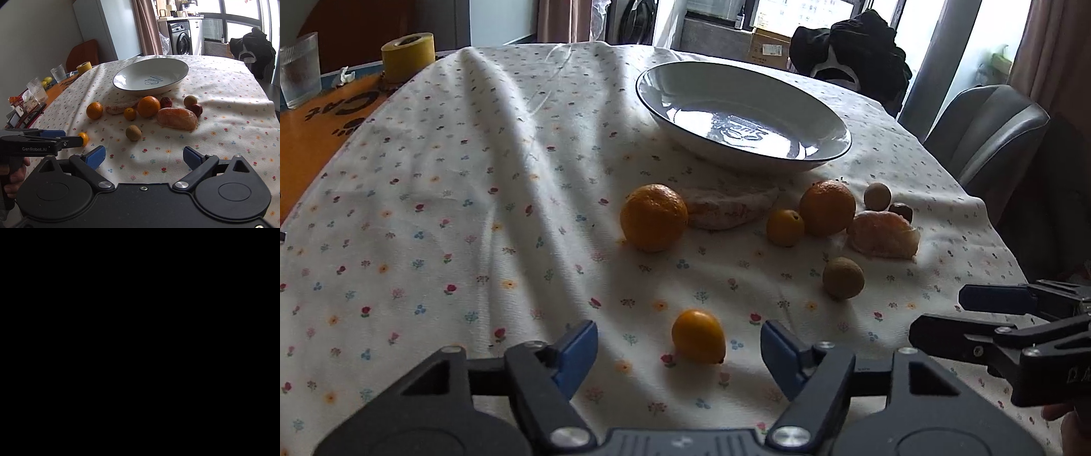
How distant is the kiwi seen at x=133, y=133 from the kumquat seen at x=84, y=137? Reply in plain English.

Straight-line distance, the kumquat seen at x=84, y=137 to the kiwi seen at x=133, y=133: 9.7 cm.

How distant is the point at x=183, y=18 from the point at x=160, y=137? Reply in plain English.

Straight-line distance, the point at x=160, y=137 to the point at x=183, y=18: 199.9 cm.

How distant is the point at x=242, y=108 from the point at x=193, y=133? Reply in plain English.

Straight-line distance, the point at x=193, y=133 to the point at x=242, y=108: 12.4 cm.

